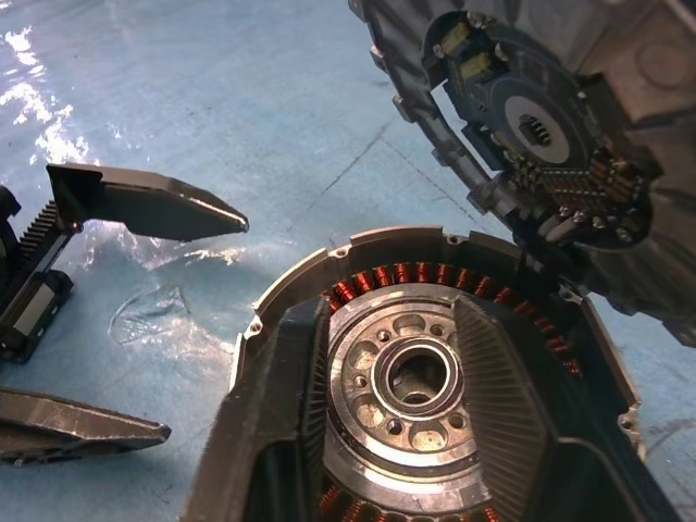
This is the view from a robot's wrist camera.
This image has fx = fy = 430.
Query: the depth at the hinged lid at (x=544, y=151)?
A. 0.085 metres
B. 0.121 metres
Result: A
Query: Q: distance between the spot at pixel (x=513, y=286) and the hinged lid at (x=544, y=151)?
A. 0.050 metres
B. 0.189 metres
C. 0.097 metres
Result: A
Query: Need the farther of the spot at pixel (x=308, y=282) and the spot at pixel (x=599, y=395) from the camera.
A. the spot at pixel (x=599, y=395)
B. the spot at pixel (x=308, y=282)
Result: B
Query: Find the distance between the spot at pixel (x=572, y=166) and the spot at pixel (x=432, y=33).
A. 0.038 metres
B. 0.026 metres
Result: A
